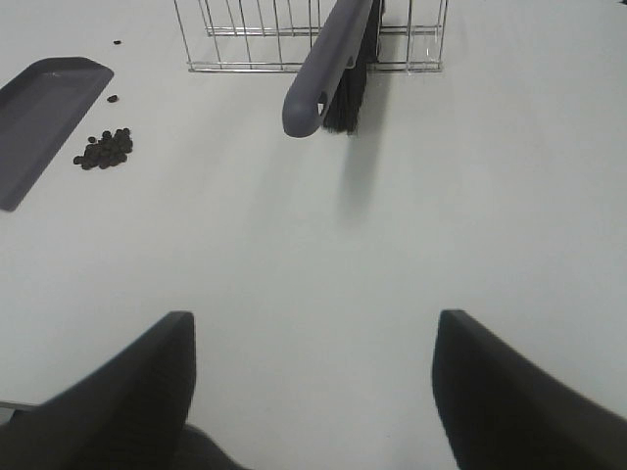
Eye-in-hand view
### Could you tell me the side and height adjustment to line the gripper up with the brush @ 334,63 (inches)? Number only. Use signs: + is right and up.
[0.8, 2.0]

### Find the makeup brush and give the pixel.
not visible

